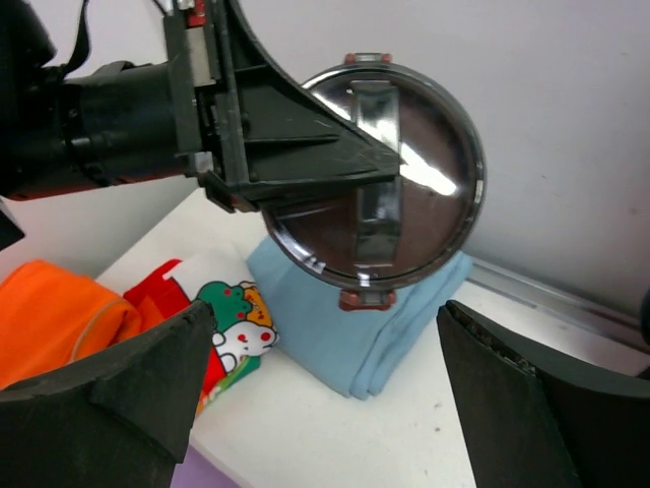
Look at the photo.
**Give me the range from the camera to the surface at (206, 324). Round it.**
Looks like 14 cm.

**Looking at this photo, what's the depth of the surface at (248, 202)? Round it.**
It's roughly 20 cm from the lens.

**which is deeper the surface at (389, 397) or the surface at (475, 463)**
The surface at (389, 397) is the farther one.

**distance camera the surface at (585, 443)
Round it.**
That's 6 cm.

